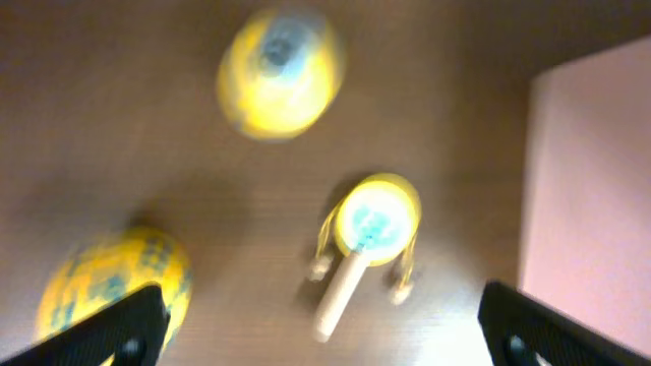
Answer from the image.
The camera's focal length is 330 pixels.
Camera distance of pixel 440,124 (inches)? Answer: 8.6 in
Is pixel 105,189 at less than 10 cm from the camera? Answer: no
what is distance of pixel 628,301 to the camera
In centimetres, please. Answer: 24.9 cm
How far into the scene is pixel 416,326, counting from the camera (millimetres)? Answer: 230 mm
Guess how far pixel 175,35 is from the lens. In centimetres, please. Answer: 19.5 cm
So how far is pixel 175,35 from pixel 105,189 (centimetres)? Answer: 10.2 cm
